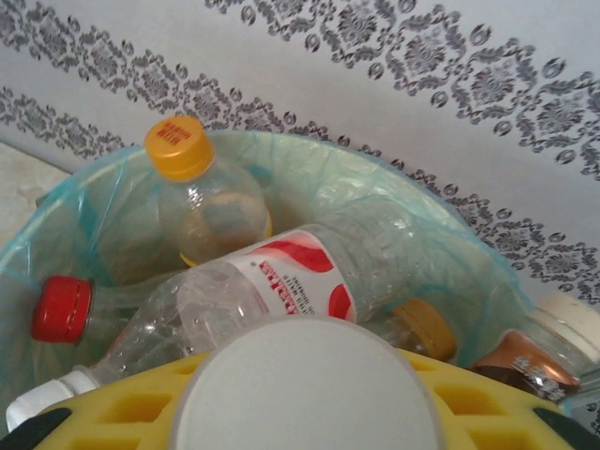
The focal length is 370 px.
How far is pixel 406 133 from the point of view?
34.5cm

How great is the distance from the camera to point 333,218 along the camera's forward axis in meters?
0.215

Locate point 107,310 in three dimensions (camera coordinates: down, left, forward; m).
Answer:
(0.039, 0.092, 0.174)

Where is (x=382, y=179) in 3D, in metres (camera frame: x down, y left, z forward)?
(-0.034, -0.057, 0.253)

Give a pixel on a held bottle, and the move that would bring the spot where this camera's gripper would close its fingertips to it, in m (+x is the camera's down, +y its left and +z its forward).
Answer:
(305, 384), offset (-0.011, 0.000, -0.036)

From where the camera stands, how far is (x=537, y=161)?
324 millimetres

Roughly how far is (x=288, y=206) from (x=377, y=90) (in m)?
0.135

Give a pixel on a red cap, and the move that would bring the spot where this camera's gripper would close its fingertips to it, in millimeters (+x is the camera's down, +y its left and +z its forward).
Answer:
(61, 307), offset (-1, 105, 66)

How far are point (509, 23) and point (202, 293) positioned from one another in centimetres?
28.1

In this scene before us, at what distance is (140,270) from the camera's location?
9.69 inches

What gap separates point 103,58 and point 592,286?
584mm

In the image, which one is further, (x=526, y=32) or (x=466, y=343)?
(x=526, y=32)

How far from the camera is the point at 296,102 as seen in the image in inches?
14.09

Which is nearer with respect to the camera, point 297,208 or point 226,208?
point 226,208

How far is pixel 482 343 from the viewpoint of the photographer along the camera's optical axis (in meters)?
0.222

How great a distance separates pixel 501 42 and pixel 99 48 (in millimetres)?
379

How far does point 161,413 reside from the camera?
6.1 centimetres

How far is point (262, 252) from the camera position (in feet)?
0.524

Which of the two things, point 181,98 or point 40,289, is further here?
point 181,98

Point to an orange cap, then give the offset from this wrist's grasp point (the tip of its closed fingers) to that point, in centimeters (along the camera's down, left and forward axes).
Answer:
[178, 148], offset (-7.3, 5.8, 8.0)
